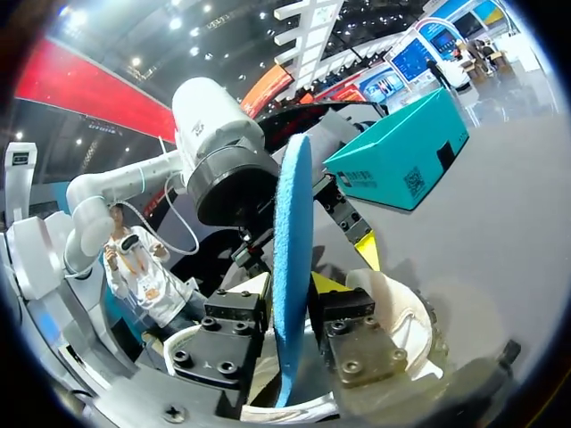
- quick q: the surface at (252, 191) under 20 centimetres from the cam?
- yes
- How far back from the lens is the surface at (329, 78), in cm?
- 640.9 centimetres
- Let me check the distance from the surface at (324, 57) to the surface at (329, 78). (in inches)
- 41.3 inches
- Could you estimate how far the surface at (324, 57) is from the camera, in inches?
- 236.8 inches
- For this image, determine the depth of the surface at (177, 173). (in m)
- 0.581 metres
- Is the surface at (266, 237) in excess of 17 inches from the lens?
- no
